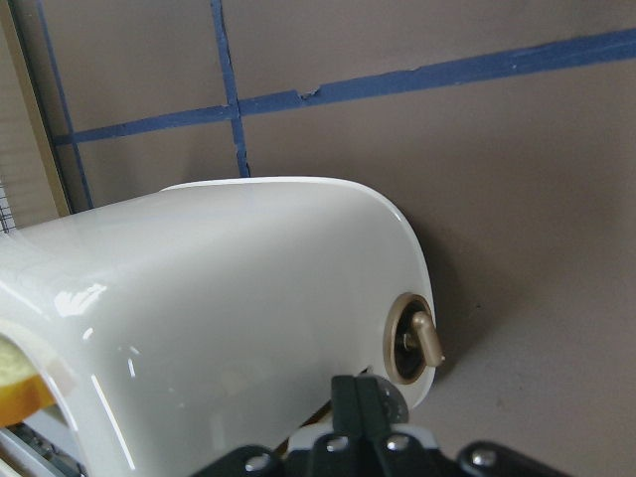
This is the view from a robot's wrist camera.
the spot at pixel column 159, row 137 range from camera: 13.7 in
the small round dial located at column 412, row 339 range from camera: 7.7 in
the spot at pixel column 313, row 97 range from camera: 9.7 in
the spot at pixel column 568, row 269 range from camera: 7.4 in
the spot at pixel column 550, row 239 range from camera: 7.5 in
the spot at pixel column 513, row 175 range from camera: 7.6 in
